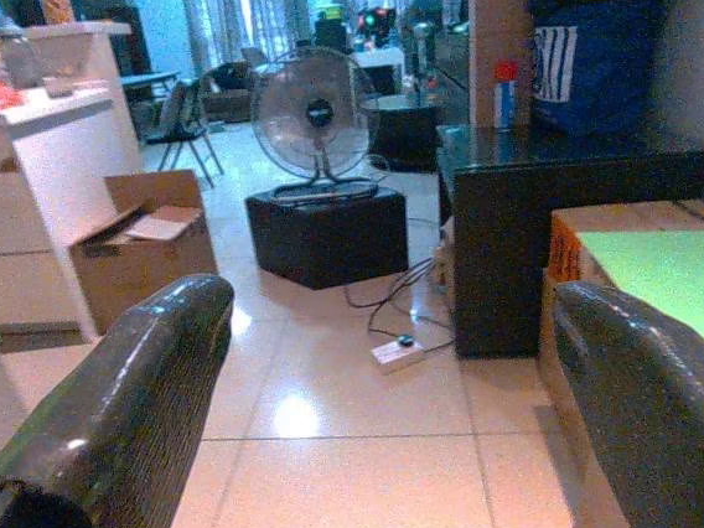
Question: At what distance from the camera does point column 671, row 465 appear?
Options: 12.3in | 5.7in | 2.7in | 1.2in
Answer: 2.7in

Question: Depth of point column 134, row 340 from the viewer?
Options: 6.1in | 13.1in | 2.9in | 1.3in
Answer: 2.9in

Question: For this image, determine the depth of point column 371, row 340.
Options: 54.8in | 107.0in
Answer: 54.8in

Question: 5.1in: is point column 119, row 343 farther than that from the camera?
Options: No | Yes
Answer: No

